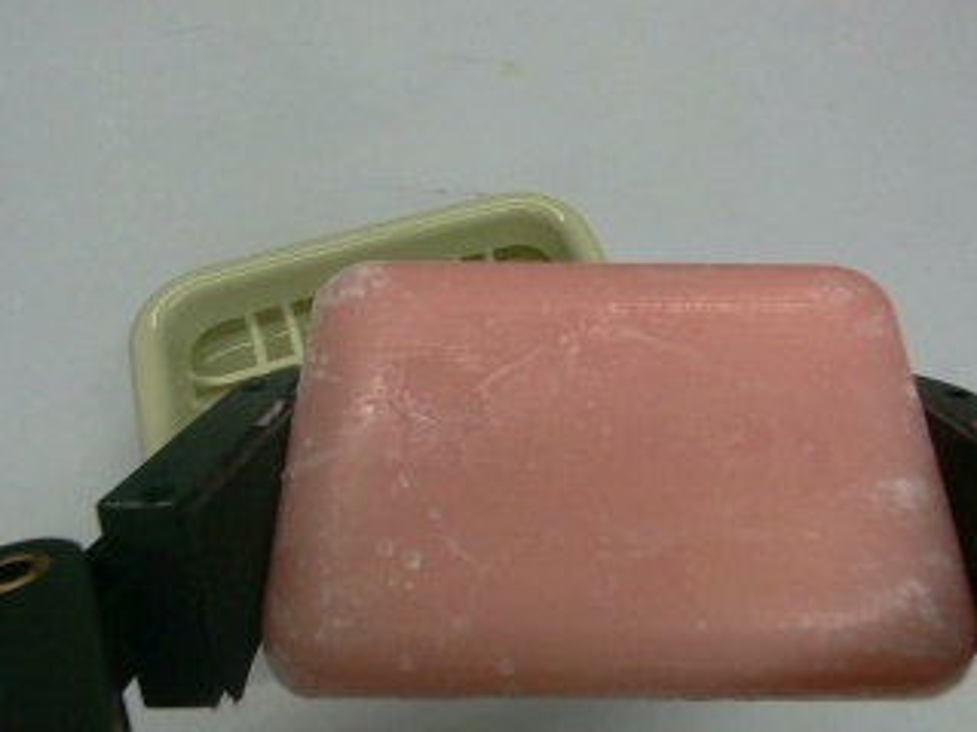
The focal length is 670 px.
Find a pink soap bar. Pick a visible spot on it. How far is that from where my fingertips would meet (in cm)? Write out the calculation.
Where the fingertips would meet: pixel (583, 409), depth ≈ 11.4 cm
Pink soap bar: pixel (614, 506), depth ≈ 7.0 cm
Ahead = object depth − fingertip depth = 7.0 − 11.4 = -4.4 cm
Right of the fingertips ≈ 0.0 cm
Down from the fingertips ≈ 0.7 cm
Straight-line distance = √(ahead² + right² + down²) = √((-4.4)² + 0.0² + 0.7²) = 4.5 cm
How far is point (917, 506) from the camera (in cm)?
7.0
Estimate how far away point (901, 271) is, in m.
0.227
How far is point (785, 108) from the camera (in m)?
0.266
